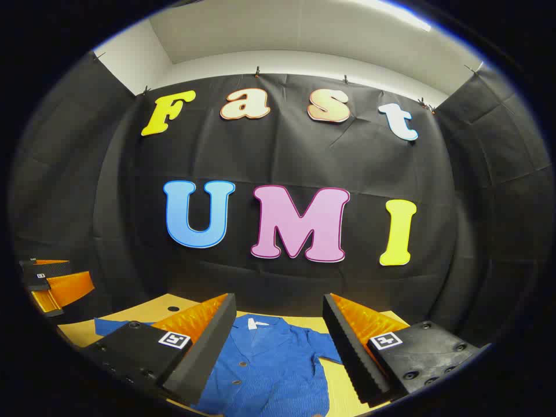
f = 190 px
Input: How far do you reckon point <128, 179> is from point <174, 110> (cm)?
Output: Straight-line distance, point <128, 179> to point <174, 110>: 46.3 centimeters.
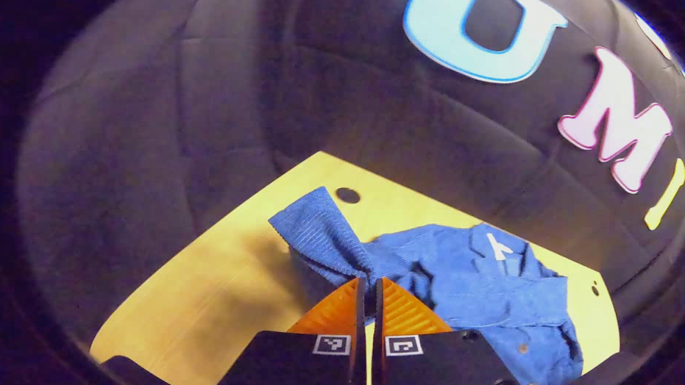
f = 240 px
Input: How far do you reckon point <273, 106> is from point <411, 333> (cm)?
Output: Straight-line distance, point <273, 106> to point <411, 333>: 54.2 centimeters.
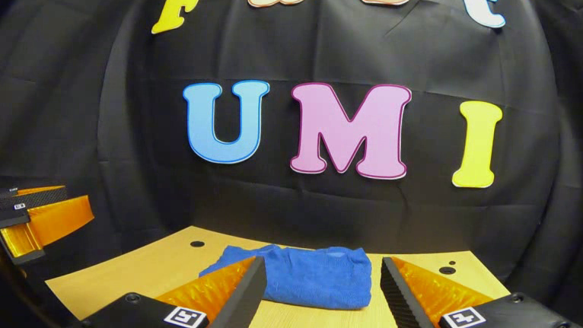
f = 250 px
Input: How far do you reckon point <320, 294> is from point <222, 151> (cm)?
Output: Straight-line distance, point <320, 294> to point <222, 151>: 59.3 centimeters.
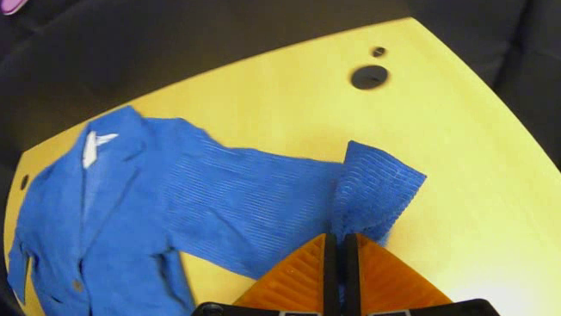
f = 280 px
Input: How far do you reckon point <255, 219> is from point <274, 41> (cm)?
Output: Straight-line distance, point <255, 219> to point <274, 41>: 33.0 centimeters.
